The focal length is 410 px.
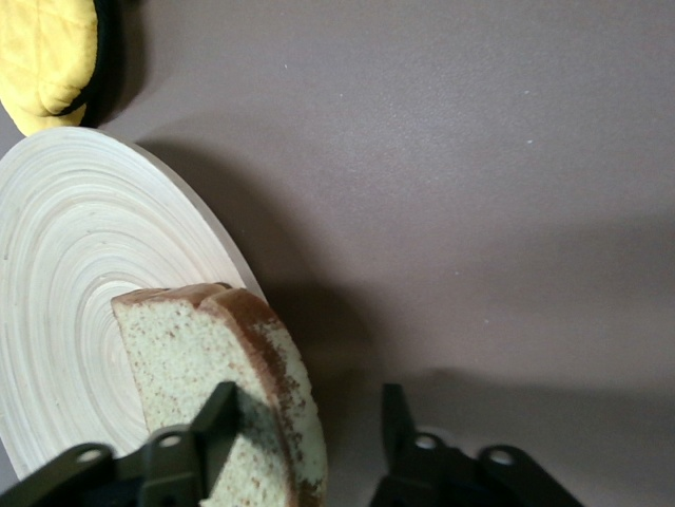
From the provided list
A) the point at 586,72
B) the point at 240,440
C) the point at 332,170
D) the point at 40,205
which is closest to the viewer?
the point at 586,72

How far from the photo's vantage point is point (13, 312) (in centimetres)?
29.5

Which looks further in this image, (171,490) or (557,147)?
(557,147)

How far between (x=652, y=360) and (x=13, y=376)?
39.8 centimetres

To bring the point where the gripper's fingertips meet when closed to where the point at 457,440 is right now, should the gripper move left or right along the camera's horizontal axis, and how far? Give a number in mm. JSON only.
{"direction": "right", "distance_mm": 62}

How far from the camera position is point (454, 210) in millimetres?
161

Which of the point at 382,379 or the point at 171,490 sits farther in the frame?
the point at 382,379

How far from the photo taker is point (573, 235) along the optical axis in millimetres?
143

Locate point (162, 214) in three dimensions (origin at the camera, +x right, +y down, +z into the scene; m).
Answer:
(-0.085, -0.019, 0.194)

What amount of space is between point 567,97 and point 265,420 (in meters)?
0.153

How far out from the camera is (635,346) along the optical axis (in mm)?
139

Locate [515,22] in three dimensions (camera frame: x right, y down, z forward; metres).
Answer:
(0.061, -0.081, 0.141)

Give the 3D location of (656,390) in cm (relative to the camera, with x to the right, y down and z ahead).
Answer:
(10.8, 4.6, 13.9)

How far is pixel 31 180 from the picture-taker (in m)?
0.240

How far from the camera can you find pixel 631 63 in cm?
12.8

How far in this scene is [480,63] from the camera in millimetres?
148

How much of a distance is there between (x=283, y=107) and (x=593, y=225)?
13.8cm

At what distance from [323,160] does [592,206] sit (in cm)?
10.8

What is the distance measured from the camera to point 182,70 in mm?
216

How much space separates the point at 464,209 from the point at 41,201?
0.815 feet

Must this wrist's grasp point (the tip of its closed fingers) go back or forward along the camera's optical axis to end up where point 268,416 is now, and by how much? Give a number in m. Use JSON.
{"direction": "back", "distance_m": 0.022}

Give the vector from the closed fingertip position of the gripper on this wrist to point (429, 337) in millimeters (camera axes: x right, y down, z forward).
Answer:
(49, -25, 11)

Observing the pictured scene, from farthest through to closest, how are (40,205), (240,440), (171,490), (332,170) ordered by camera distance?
(40,205)
(332,170)
(240,440)
(171,490)

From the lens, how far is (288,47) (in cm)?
18.4

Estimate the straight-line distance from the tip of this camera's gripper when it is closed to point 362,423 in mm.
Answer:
46

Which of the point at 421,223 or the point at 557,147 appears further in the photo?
the point at 421,223

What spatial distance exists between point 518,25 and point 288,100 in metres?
0.099
